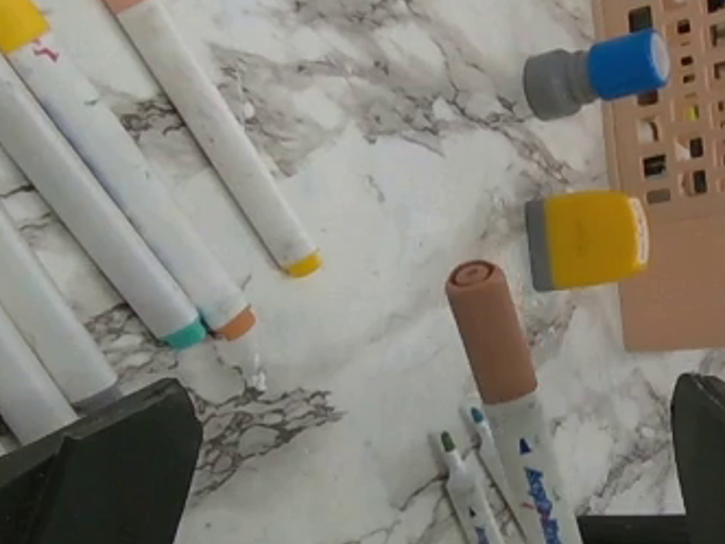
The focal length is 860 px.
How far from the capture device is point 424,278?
1.092ft

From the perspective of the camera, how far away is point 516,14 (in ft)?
1.343

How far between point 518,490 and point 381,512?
0.113 metres

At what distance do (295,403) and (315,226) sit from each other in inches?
2.33

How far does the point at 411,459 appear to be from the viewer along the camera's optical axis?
0.314 meters

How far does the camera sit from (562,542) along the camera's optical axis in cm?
20.1

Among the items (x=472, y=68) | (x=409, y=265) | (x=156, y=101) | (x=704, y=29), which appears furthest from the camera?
(x=704, y=29)

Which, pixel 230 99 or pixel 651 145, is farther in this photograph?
pixel 651 145

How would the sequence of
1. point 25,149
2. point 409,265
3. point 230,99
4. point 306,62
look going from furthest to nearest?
point 409,265, point 306,62, point 230,99, point 25,149

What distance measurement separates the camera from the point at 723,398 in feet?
0.398

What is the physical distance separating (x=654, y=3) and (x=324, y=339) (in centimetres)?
29.5

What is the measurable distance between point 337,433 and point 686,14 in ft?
1.013

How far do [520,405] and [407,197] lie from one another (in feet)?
0.527

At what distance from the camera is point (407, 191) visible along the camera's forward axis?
1.084ft

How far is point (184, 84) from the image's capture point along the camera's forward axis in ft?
0.809

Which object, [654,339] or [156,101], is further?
[654,339]

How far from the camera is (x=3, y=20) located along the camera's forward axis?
0.207 metres

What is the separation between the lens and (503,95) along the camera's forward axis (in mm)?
392

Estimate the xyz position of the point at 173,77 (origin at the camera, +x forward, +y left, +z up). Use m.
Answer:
(0.246, 0.051, 0.054)

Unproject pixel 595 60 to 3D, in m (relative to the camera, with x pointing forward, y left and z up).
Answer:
(0.387, -0.107, 0.098)

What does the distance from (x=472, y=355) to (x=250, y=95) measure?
0.444 feet

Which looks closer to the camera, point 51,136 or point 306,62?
point 51,136

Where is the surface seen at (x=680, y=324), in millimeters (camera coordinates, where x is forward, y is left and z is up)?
(441, -170, -28)
